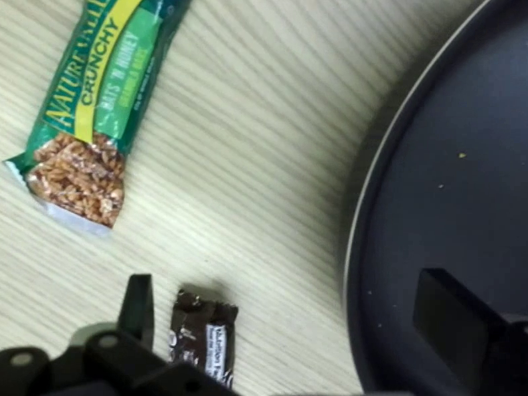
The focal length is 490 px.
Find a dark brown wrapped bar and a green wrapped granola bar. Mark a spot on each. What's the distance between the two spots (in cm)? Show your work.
Dark brown wrapped bar: at (202, 334), depth ~ 24.0 cm
Green wrapped granola bar: at (95, 114), depth ~ 20.5 cm
Difference in the image plane ~ 11.0 cm
Depth difference = 24.0 - 20.5 = 3.5 cm
Straight-line distance = sqrt(difference in the image plane**2 + depth difference**2) = sqrt(11.0**2 + 3.5**2) = 11.5 cm
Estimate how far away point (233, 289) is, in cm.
25.9
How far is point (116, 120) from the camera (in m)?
0.207
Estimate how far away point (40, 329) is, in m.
0.264
